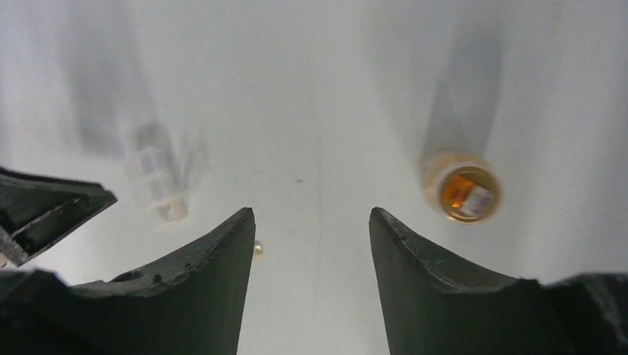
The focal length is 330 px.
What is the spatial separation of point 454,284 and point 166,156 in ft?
1.157

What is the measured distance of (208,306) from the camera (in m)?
0.083

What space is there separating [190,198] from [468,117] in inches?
11.36

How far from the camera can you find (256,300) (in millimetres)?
361

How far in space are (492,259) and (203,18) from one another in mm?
358

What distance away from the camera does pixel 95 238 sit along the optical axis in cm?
40.2

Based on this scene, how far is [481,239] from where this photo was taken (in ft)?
0.970

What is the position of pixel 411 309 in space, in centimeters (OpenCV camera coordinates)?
(2.6, 3.5, 8.8)

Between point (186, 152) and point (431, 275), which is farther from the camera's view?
point (186, 152)

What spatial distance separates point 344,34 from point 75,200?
280 millimetres

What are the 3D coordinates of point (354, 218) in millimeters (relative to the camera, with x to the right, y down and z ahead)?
(38, 39, 321)

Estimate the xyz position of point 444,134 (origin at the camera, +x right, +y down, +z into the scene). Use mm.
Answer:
(114, -38, 291)

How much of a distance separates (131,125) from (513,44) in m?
0.383

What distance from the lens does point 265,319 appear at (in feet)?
1.186

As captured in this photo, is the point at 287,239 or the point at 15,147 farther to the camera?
the point at 15,147

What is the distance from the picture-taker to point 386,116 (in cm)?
30.0

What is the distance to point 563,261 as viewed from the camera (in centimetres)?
28.2

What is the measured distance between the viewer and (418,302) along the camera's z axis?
0.081m

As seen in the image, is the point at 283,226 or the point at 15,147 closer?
the point at 283,226

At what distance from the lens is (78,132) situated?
0.384 meters

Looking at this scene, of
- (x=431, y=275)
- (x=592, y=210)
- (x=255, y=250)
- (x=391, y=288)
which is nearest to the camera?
(x=431, y=275)

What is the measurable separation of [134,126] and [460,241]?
35.7 centimetres

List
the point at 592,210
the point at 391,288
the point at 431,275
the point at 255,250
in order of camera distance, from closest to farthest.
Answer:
the point at 431,275, the point at 391,288, the point at 592,210, the point at 255,250
